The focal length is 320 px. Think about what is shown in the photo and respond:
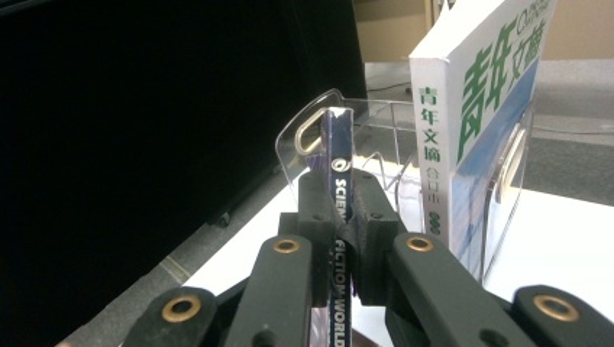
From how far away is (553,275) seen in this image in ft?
0.982

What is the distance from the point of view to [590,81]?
1626mm

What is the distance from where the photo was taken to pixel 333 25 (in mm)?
1330

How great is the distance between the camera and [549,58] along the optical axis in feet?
4.089

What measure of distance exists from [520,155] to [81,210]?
1.199m

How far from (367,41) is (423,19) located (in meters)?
0.334

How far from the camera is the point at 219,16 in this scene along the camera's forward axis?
118.1cm

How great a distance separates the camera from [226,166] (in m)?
1.383

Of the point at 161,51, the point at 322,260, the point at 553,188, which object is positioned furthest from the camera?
the point at 553,188

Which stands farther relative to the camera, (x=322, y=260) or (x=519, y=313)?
(x=322, y=260)

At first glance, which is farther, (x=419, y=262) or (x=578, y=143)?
(x=578, y=143)

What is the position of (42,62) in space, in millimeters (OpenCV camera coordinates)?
(-724, -305, 858)

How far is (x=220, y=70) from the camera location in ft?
4.068

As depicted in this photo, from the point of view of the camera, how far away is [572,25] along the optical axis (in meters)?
1.139

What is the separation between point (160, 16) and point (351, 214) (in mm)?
1199

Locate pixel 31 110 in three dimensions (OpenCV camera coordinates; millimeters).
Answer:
(-764, -175, 867)

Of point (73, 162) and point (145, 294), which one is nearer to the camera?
point (73, 162)

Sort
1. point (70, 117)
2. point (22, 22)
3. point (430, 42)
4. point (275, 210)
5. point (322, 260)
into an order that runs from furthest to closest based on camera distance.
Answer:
point (70, 117)
point (22, 22)
point (275, 210)
point (430, 42)
point (322, 260)

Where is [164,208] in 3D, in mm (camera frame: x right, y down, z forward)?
(-558, 139, 1235)

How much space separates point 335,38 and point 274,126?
480 millimetres

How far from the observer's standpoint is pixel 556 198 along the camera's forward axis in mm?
365

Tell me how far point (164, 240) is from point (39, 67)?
2.384 feet

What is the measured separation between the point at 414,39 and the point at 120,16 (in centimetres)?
125.8
